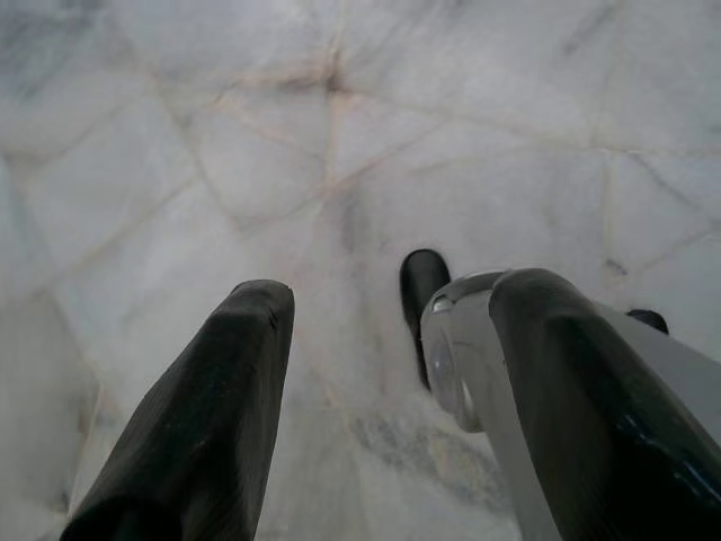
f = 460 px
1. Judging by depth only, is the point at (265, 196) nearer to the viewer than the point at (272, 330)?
Nope
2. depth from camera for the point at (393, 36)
61.1 cm
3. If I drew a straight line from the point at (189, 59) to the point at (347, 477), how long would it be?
62.5 cm
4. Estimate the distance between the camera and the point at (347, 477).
64.4 cm
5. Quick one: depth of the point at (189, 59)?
62.6 cm
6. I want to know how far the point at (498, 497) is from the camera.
63.0 cm
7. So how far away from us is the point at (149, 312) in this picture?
65.1 cm
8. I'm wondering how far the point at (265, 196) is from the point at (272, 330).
57.8 cm
